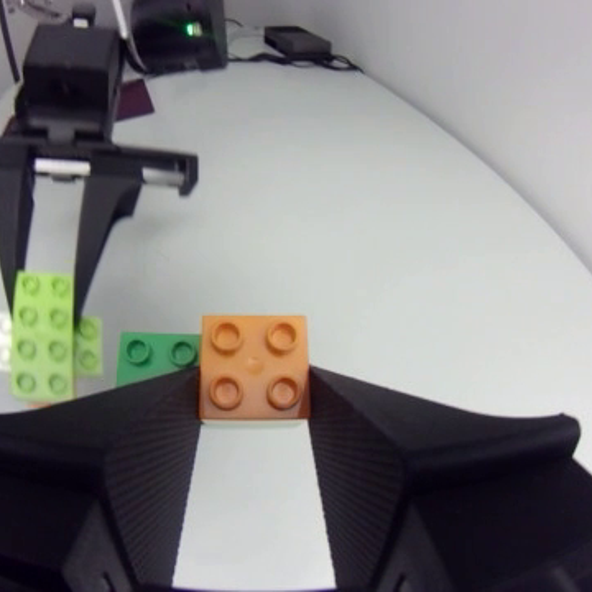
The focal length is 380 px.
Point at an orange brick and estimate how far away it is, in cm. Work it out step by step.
Location: (254, 365)
Opposite edges: (201, 367), (308, 367)
Size in pixels = 308 - 201 = 107 px
Physical size ≈ 3.2 cm
Distance = focal length × physical size / size in pixels = 380 × 3.2 / 107 = 11.4 cm
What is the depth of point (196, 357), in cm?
12.8
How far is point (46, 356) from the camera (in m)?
0.150
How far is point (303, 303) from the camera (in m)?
0.359
